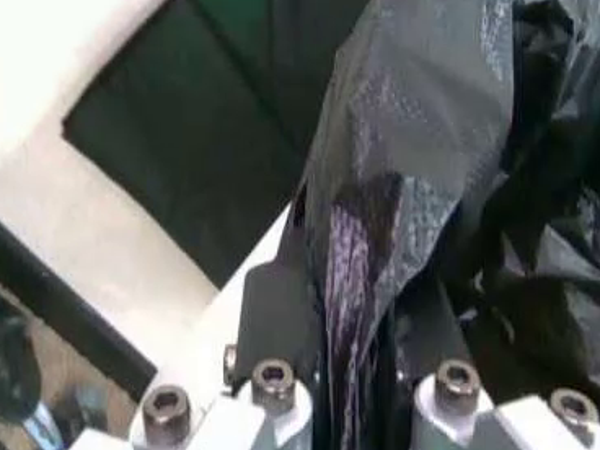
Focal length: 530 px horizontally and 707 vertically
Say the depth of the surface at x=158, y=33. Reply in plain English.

From the viewpoint of this photo, the surface at x=158, y=33 is 32.1 cm away.

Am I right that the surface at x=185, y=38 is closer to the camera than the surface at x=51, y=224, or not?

yes

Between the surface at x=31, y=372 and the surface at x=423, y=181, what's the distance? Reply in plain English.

The distance from the surface at x=31, y=372 to the surface at x=423, y=181 is 50.1 cm.

